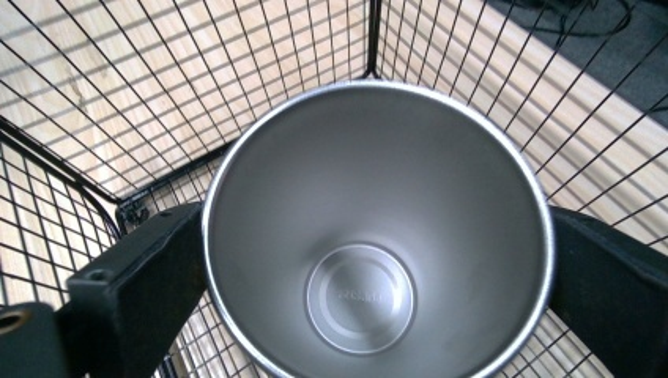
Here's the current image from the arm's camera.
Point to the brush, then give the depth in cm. I don't see any brush in this image.
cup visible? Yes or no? yes
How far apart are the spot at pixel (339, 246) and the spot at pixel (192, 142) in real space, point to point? ~17.7 cm
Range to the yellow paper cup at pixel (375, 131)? This image doesn't seem to have a yellow paper cup in it.
